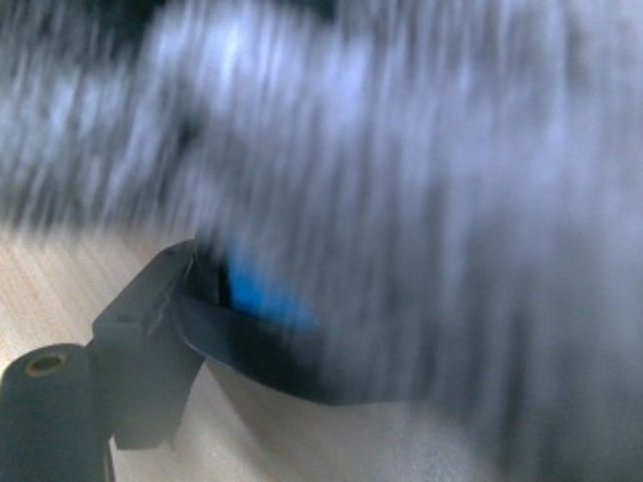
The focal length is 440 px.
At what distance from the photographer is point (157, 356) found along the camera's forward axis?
0.066m

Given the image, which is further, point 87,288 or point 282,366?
point 87,288

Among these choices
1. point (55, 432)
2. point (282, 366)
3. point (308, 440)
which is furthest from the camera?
point (308, 440)

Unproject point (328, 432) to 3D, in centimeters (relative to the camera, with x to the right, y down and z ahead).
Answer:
(0.1, 4.1, 9.3)

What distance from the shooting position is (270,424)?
0.308 feet

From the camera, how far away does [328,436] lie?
0.304 feet

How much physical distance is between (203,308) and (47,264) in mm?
68

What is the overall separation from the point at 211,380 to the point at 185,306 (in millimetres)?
33

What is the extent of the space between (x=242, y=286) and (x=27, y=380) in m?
0.035

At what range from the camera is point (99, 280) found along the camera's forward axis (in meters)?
0.112

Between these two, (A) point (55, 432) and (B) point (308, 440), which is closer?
(A) point (55, 432)

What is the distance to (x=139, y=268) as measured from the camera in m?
0.111

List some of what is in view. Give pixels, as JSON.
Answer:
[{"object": "grey cloth", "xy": [457, 181]}]

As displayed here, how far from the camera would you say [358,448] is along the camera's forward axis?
0.300 feet

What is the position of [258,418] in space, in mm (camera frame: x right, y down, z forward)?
(-14, 39, 95)

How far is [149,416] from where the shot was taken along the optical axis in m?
0.065

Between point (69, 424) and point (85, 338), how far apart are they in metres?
0.062

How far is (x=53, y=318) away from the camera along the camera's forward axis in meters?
0.107
